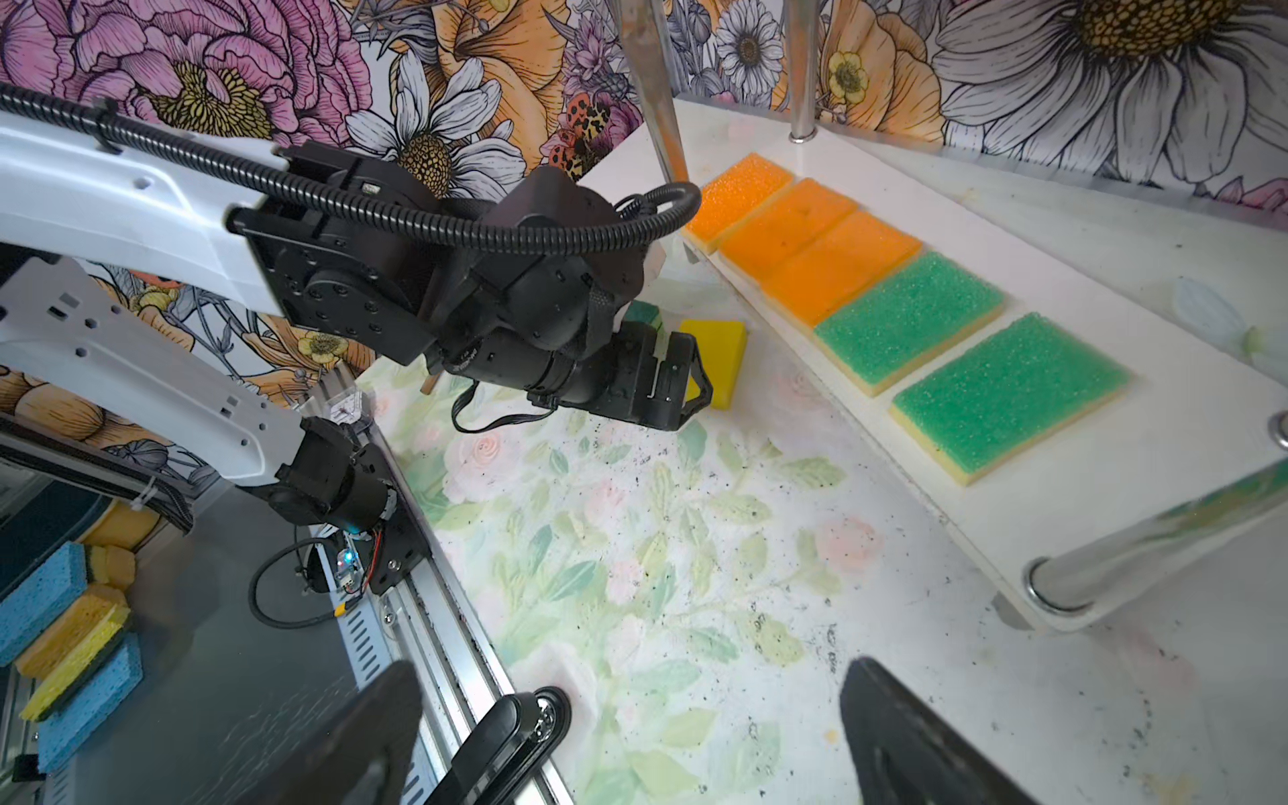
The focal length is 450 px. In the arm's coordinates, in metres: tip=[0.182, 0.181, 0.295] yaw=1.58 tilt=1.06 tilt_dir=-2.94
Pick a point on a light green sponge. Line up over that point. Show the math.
Light green sponge: at (1030, 378)
Spot straight below the gripper: (758, 714)
Offset right in the picture ≈ 0.210 m
Offset up in the picture ≈ 0.171 m
Picture right, in the arm's axes = (cos(yaw), sin(yaw)) = (cos(1.58), sin(1.58)) = (-0.009, 1.000)
Picture up, in the arm's axes = (-sin(yaw), cos(yaw)) = (-1.000, -0.009)
Move = offset right * picture right + offset up * picture up = 0.210 * (-0.009, 1.000) + 0.171 * (-1.000, -0.009) = (-0.173, 0.208) m
Target = tip + move = (0.182, 0.181) + (-0.173, 0.208) = (0.009, 0.389) m
Distance to move = sqrt((-0.173)^2 + 0.208^2) = 0.271 m
Already lined up (within 0.02 m)? 0.271 >= 0.02, so no
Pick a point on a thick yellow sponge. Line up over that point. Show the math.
Thick yellow sponge: at (722, 337)
Spot straight below the gripper: (758, 714)
Offset right in the picture ≈ 0.015 m, ignoring height (the point only appears left of the landing spot because of the viewpoint)
Offset up in the picture ≈ 0.313 m
Picture right, in the arm's axes = (cos(yaw), sin(yaw)) = (cos(1.58), sin(1.58)) = (-0.009, 1.000)
Picture up, in the arm's axes = (-sin(yaw), cos(yaw)) = (-1.000, -0.009)
Move = offset right * picture right + offset up * picture up = 0.015 * (-0.009, 1.000) + 0.313 * (-1.000, -0.009) = (-0.313, 0.012) m
Target = tip + move = (0.182, 0.181) + (-0.313, 0.012) = (-0.131, 0.193) m
Distance to move = sqrt((-0.313)^2 + 0.012^2) = 0.313 m
Already lined up (within 0.02 m)? 0.313 >= 0.02, so no
